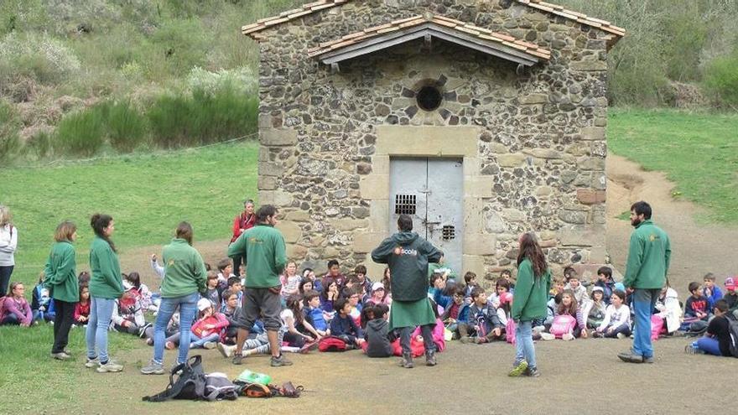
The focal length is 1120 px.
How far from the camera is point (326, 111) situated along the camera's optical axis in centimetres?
1711

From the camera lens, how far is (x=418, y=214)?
17.2m

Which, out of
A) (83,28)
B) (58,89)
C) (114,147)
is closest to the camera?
(114,147)

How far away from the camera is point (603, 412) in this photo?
9.46 meters

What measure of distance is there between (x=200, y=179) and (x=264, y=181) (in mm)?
12248

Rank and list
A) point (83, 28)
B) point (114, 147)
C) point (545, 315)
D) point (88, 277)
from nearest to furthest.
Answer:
point (545, 315) → point (88, 277) → point (114, 147) → point (83, 28)

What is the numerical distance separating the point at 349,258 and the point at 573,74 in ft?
14.4

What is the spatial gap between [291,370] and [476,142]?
21.1 feet

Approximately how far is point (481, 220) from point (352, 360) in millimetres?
5219

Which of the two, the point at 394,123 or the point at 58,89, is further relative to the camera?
the point at 58,89

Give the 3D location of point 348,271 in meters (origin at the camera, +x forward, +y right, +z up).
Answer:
(17.11, -0.31, -0.97)

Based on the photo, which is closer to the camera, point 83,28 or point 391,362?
point 391,362

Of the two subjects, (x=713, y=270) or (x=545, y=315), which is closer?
(x=545, y=315)

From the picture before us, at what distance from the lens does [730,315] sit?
1223 cm

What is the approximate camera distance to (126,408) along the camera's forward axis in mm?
9547

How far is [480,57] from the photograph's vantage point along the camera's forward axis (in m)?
16.9

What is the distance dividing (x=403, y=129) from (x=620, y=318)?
15.4 feet

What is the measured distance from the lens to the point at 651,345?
11.9 m

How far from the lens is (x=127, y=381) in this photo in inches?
429

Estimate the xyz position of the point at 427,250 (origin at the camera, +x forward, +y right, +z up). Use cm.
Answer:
(1191, 62, -46)

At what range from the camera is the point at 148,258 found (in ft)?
68.4

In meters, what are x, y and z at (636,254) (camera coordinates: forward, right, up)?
(11.70, 2.80, -0.49)

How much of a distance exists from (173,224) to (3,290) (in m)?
10.7
